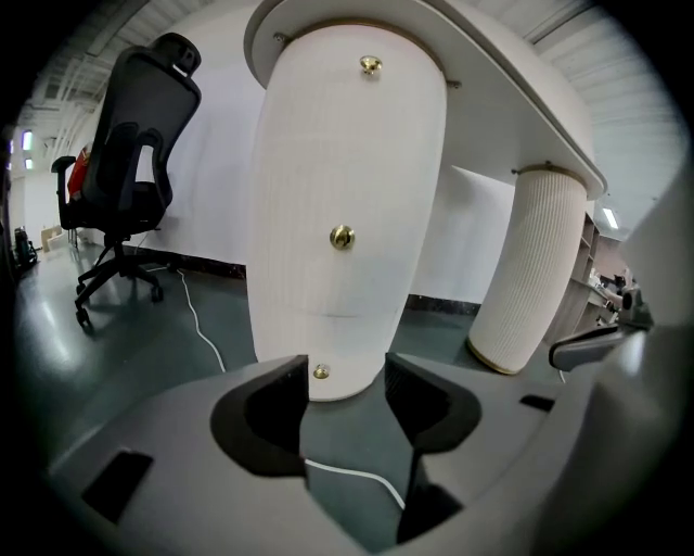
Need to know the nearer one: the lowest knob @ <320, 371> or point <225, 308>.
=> The lowest knob @ <320, 371> sits closer.
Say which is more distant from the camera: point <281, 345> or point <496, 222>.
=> Point <496, 222> is farther.
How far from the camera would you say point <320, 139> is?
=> That's 14.2 cm.
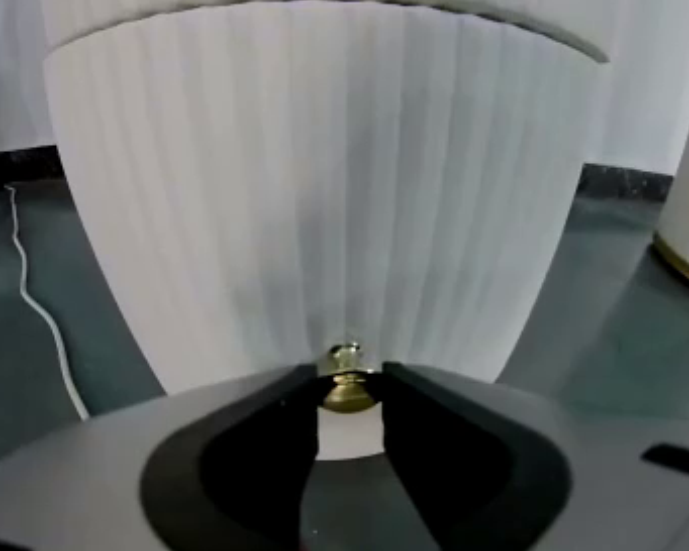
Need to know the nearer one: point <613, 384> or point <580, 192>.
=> Point <613, 384> sits closer.
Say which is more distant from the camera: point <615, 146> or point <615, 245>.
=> Point <615, 146> is farther.
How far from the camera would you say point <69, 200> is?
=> That's 51.9 cm.
